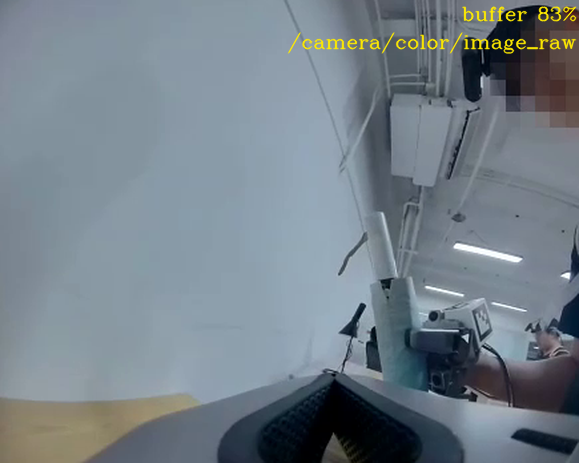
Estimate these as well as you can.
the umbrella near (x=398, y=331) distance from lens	8 inches.
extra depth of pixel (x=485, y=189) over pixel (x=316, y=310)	36 inches.
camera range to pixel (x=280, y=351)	38 inches.
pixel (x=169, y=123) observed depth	18 inches.
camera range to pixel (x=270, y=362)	35 inches.
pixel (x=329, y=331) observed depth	64 inches.
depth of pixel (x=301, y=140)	36 inches.
